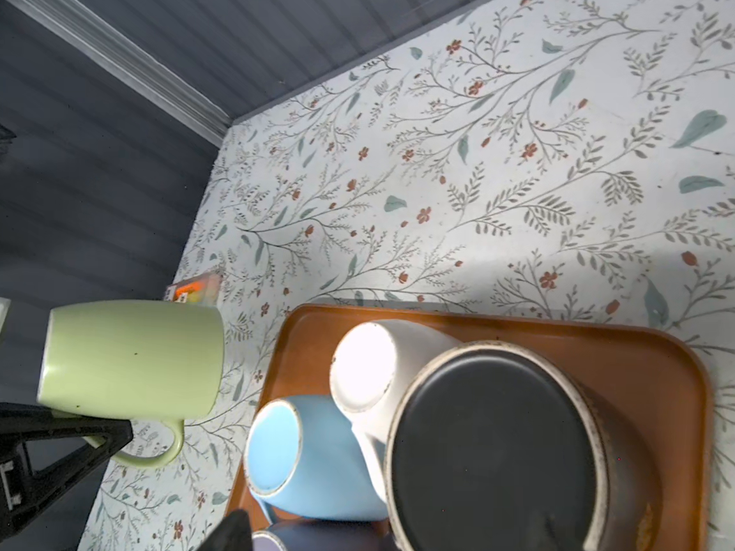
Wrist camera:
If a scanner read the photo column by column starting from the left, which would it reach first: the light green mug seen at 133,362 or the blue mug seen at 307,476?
The light green mug
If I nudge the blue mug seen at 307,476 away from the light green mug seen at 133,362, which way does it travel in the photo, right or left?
Right
